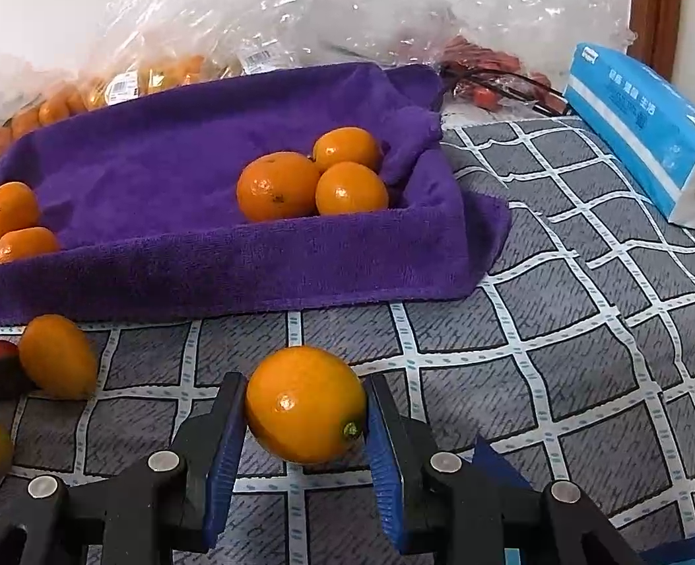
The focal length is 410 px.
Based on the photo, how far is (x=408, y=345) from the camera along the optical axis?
0.489ft

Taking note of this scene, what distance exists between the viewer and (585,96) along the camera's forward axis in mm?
252

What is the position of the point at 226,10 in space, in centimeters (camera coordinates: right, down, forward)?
(-11.5, -27.6, 33.1)

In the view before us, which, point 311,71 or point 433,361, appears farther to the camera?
point 311,71

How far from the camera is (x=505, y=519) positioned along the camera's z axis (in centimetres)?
6.5

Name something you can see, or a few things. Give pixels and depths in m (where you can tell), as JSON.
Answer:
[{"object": "orange citrus fruit", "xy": [305, 405], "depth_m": 0.098}, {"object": "checked grey cloth", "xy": [628, 361], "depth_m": 0.125}, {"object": "blue tissue pack", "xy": [654, 136]}]

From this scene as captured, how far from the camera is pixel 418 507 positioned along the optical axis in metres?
0.069

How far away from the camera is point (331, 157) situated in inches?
8.12

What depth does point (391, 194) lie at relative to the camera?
19.9 centimetres

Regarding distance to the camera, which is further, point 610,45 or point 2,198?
point 610,45

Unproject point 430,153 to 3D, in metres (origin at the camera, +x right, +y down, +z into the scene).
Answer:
(0.040, -0.060, 0.183)

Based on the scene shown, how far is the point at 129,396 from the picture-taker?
137 mm

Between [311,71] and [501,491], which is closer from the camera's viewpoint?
[501,491]

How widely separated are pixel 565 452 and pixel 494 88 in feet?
0.953

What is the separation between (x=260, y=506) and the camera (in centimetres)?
10.9

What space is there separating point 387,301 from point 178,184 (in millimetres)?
157

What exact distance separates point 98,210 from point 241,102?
5.65 inches

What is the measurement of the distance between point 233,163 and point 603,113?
26.5cm
